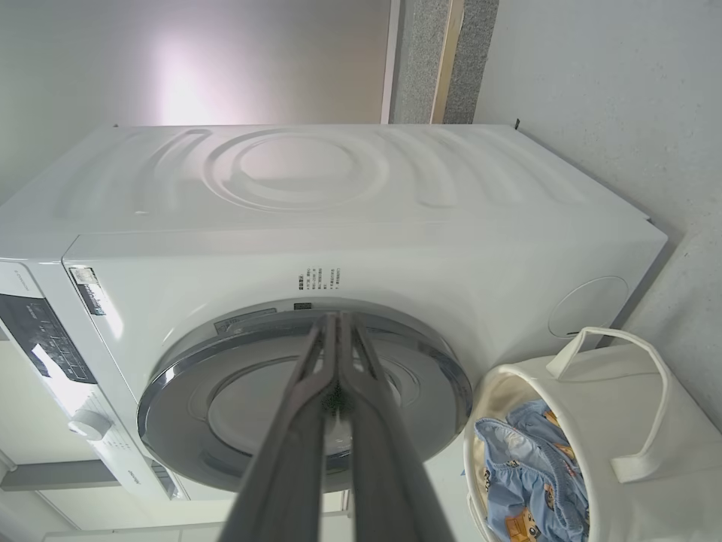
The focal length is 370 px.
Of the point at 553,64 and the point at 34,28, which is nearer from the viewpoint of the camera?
the point at 553,64

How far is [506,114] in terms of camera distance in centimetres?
84.3

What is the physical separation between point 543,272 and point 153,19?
47.62 inches

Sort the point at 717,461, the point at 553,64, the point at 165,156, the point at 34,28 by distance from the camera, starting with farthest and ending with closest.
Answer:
1. the point at 34,28
2. the point at 553,64
3. the point at 165,156
4. the point at 717,461

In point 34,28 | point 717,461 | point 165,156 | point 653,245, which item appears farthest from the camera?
point 34,28

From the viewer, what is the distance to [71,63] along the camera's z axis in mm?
1000

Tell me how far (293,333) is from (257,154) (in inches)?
12.92

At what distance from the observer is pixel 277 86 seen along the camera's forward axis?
44.99 inches

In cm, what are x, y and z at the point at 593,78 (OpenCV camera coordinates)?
(37.6, -31.3, 60.5)

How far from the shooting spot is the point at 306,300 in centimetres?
43.8

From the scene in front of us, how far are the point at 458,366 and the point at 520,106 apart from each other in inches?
23.60

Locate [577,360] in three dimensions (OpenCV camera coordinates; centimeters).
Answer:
(26.7, 11.1, 46.8)

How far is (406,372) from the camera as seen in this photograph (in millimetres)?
503

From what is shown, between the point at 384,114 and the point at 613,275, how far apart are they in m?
0.946

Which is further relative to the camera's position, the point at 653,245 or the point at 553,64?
the point at 553,64

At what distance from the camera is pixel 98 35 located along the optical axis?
0.978m

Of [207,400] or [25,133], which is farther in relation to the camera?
[25,133]

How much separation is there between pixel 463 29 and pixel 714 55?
0.575 meters

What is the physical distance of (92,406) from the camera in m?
0.511

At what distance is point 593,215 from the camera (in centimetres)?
49.0

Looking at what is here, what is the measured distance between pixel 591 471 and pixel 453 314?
21.2 cm

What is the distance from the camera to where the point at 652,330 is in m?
0.521

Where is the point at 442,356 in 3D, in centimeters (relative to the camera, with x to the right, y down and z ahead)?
(10.1, 10.7, 47.0)
